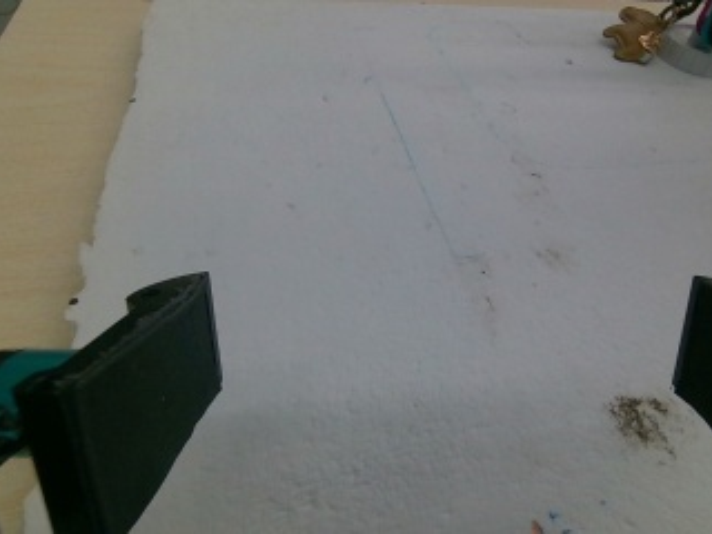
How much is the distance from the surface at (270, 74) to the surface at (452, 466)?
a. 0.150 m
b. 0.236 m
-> b.
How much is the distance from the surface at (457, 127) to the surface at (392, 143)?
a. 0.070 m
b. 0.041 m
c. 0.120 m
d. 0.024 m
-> b.
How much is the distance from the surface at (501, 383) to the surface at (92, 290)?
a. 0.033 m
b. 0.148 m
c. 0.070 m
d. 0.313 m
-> b.
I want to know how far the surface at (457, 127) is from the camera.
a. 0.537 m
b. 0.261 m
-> b.
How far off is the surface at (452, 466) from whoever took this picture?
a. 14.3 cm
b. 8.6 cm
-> a.
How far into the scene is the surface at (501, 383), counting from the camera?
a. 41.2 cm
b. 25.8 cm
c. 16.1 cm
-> c.
